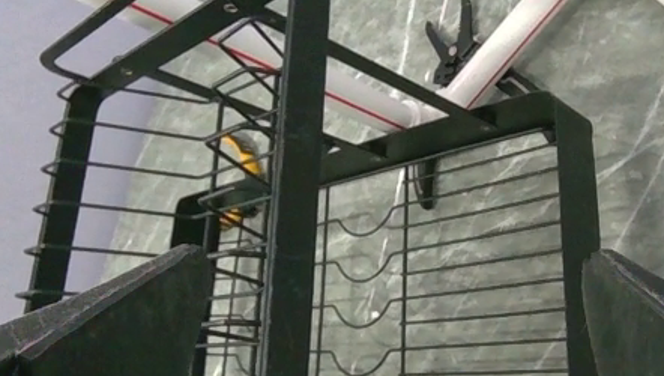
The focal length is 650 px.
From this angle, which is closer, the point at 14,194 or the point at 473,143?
the point at 473,143

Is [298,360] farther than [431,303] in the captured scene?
No

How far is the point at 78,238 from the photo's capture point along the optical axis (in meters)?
0.905

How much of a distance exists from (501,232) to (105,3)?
275 mm

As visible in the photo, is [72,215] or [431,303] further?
[431,303]

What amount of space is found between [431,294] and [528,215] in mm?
94

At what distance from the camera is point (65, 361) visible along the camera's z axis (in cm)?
9.6

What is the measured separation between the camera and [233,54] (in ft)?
1.205

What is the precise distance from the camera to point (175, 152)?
84.9 centimetres

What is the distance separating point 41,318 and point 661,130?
369 millimetres

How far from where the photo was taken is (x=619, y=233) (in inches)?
14.97

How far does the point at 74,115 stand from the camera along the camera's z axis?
394 millimetres

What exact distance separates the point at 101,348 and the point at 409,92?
0.936ft

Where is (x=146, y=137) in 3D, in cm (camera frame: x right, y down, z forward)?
(-24.7, -6.9, 92.3)

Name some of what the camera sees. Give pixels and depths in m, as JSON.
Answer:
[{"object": "black clamp", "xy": [454, 45], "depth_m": 0.517}]

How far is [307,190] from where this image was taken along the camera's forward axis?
23.2 centimetres

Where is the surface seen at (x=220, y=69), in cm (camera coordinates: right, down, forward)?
(-13.2, -14.3, 81.5)

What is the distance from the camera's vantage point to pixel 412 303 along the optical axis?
1.613 feet
